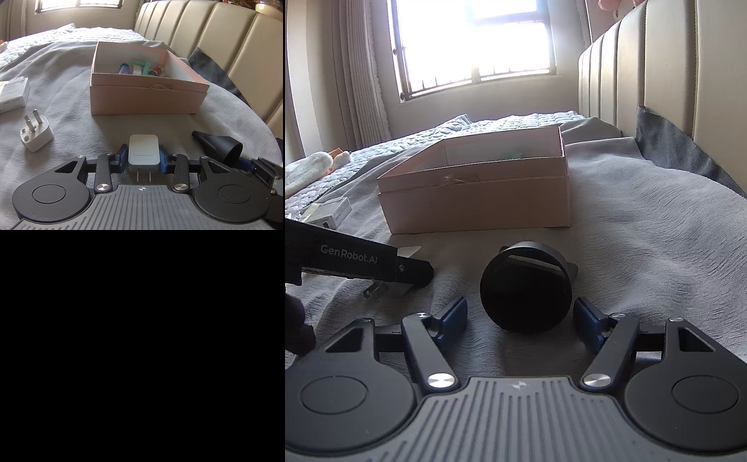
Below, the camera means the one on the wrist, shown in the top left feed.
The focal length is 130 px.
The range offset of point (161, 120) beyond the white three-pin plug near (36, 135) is 0.096 meters.
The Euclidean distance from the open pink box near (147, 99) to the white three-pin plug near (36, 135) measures 0.160 meters.
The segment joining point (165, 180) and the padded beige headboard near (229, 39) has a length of 0.432 meters.
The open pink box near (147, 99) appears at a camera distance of 0.196 meters.
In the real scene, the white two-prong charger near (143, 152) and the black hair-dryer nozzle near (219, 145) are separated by 0.104 meters, point to point.
